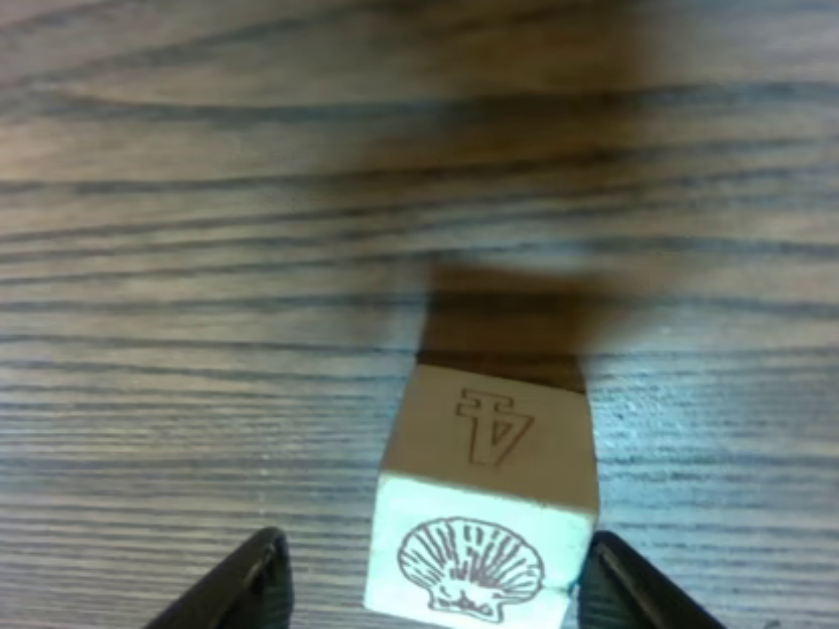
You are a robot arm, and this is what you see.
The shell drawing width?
22 millimetres

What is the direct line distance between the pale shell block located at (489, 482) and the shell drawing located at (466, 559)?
13 millimetres

